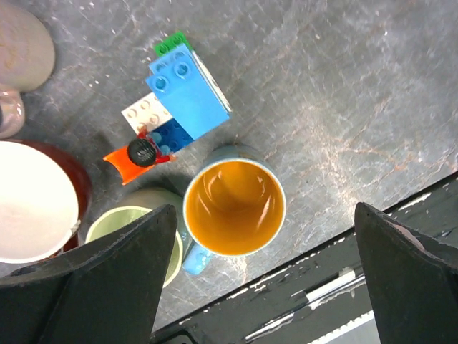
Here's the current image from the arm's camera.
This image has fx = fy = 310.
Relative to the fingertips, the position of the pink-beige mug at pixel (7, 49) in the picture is higher.
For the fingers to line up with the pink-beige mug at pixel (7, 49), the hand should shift 20.9 cm left.
